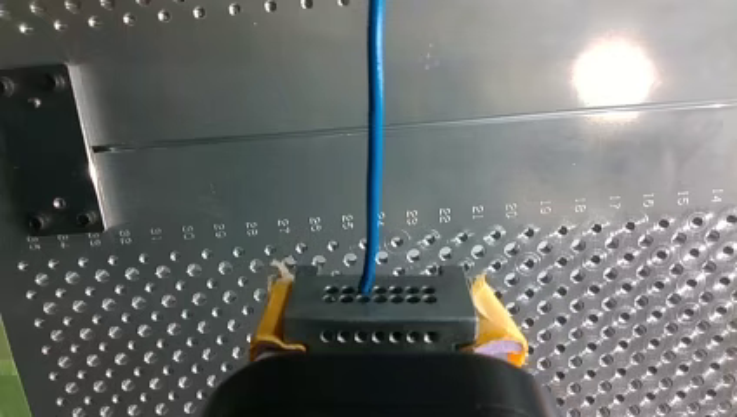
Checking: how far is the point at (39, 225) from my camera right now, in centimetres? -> 32.4
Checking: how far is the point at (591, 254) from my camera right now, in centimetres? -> 32.3
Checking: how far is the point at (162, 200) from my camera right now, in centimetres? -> 32.2
